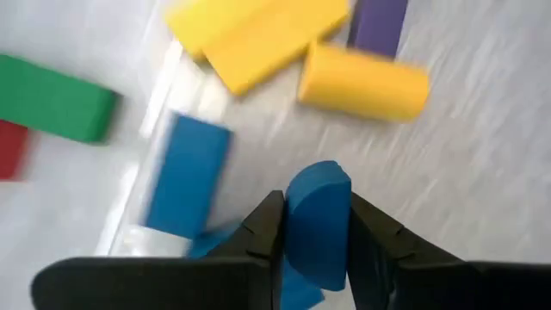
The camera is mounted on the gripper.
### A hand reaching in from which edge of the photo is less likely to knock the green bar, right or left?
right

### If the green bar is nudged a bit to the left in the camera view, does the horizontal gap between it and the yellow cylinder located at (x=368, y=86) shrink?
no

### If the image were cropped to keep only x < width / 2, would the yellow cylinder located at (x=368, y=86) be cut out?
yes

